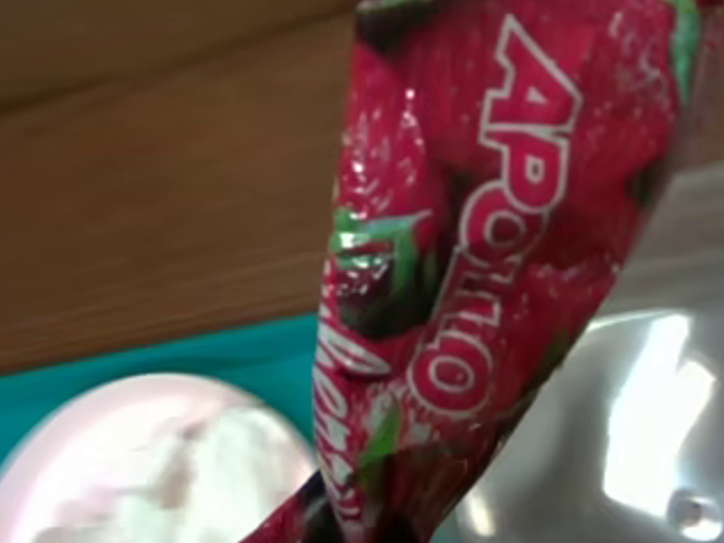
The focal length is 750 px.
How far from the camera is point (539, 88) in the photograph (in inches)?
2.89

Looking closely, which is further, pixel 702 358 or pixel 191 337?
pixel 191 337

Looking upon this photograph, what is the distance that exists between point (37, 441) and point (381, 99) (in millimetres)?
323

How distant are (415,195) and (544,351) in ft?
0.081

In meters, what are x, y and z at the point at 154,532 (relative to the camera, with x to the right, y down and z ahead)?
(-0.092, 0.116, 0.329)

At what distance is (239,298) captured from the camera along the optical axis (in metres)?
0.367

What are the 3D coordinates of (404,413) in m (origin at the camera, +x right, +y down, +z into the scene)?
(0.005, 0.016, 0.081)

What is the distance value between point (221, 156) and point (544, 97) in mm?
340

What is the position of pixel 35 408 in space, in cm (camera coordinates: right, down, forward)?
(-16.5, 7.0, 37.4)

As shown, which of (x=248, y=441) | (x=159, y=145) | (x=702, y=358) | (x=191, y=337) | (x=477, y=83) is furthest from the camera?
(x=159, y=145)

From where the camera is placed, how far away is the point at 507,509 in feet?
0.957

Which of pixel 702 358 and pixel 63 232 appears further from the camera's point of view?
pixel 63 232

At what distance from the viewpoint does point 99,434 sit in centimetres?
34.1

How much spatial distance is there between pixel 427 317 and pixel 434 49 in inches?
1.07

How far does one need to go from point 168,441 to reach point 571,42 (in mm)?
301

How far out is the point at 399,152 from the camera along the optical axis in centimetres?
7.4

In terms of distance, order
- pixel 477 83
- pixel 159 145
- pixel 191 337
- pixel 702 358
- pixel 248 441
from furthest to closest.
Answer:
pixel 159 145, pixel 191 337, pixel 248 441, pixel 702 358, pixel 477 83

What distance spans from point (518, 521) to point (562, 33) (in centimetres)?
25.2

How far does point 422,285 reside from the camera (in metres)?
0.077

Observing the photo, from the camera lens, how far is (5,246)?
0.422 metres

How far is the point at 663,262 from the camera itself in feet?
1.003

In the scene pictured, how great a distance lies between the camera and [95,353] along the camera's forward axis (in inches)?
15.00

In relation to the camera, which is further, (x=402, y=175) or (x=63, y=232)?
(x=63, y=232)
